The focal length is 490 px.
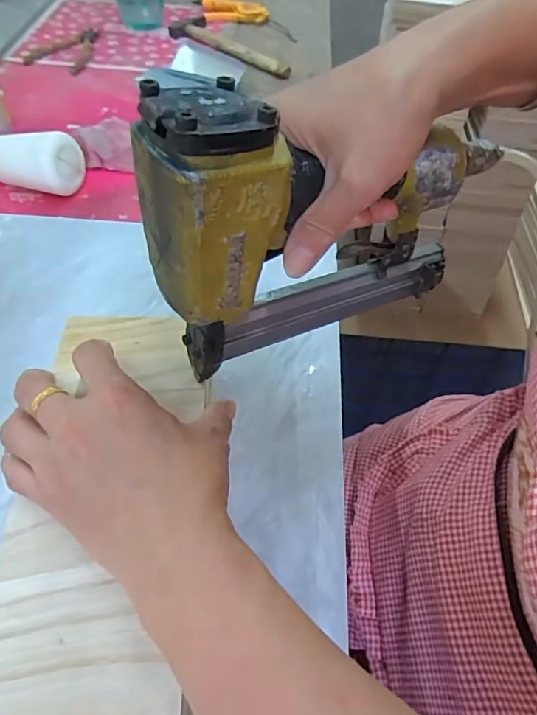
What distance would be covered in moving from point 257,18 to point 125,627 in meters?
0.997

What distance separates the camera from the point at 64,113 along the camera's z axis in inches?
26.85

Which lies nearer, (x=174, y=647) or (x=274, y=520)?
(x=174, y=647)

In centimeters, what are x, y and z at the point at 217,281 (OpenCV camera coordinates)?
(-2.4, -3.7, 23.7)

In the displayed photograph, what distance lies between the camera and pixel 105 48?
0.812 metres

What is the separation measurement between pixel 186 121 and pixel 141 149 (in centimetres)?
3.4

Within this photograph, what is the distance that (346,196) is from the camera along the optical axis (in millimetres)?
239

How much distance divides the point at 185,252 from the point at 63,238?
1.094 ft

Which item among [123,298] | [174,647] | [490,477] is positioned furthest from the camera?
[123,298]

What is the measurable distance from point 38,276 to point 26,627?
0.321 metres

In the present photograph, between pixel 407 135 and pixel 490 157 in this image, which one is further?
pixel 490 157

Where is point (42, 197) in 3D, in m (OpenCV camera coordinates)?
(-0.258, -0.184, 0.573)

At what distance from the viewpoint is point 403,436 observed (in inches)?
17.17

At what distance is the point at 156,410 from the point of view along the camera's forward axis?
0.256 m

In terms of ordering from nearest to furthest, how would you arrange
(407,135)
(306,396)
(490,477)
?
(407,135) → (490,477) → (306,396)

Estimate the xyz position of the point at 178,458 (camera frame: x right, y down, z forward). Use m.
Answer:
(-0.043, 0.048, 0.239)

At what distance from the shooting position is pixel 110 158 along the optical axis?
60.3 centimetres

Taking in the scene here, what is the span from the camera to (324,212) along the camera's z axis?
246 millimetres

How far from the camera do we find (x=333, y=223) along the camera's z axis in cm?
24.9

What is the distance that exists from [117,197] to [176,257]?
40.3 cm

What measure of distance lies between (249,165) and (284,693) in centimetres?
20.2

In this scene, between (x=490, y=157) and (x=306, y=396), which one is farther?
(x=306, y=396)

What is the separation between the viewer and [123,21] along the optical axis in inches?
34.13
